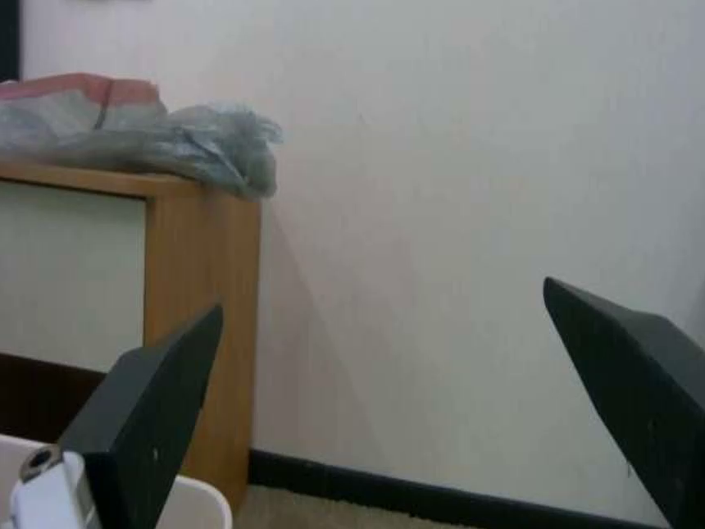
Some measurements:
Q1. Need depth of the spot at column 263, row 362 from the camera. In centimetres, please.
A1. approximately 77.2 centimetres

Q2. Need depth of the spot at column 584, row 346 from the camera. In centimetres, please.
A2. approximately 10.4 centimetres

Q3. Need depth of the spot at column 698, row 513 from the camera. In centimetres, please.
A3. approximately 7.5 centimetres

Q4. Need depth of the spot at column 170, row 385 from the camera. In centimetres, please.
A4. approximately 9.7 centimetres

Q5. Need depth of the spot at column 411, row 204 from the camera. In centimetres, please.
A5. approximately 70.4 centimetres

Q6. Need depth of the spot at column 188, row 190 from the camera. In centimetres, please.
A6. approximately 47.3 centimetres

